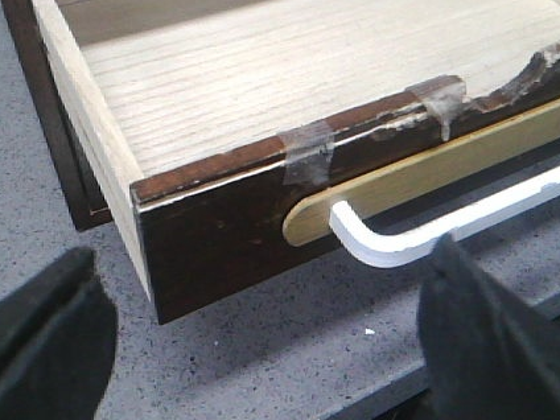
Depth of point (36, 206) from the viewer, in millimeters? 453 millimeters
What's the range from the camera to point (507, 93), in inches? 10.9 inches
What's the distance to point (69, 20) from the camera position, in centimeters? 37.5 centimeters
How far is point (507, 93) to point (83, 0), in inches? 10.1 inches
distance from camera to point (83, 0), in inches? 15.2 inches
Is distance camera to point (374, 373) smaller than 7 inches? no
